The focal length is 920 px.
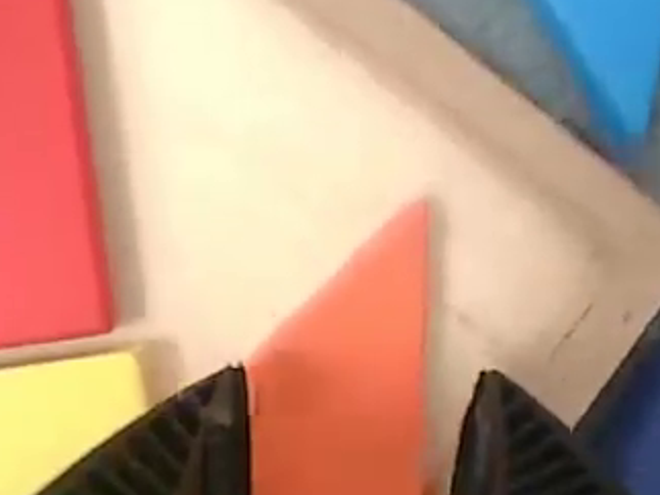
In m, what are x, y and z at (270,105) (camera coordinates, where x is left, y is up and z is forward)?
(0.009, 0.021, 0.139)

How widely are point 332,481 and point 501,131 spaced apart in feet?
0.190

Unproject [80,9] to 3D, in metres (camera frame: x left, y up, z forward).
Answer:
(0.037, 0.035, 0.137)

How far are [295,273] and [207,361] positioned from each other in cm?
1.8

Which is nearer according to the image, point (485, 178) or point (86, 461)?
point (86, 461)

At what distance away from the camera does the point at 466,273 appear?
0.141 metres

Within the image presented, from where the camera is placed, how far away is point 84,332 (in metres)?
0.130

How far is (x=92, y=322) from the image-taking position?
130 millimetres

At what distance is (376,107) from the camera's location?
140mm

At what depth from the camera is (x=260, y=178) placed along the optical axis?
0.455 feet

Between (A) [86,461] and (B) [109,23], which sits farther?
(B) [109,23]

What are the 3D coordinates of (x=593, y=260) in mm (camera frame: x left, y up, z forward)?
(-40, -2, 141)

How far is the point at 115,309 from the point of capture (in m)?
0.134

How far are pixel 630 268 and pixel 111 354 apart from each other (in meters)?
0.077

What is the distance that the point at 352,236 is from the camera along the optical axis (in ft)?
0.458

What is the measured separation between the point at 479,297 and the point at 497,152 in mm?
22

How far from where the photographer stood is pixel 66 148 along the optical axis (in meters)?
0.132

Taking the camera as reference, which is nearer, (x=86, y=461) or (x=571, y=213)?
(x=86, y=461)

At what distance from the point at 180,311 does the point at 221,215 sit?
0.051ft

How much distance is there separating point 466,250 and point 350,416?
0.031 m

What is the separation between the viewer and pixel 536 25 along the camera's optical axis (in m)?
0.145
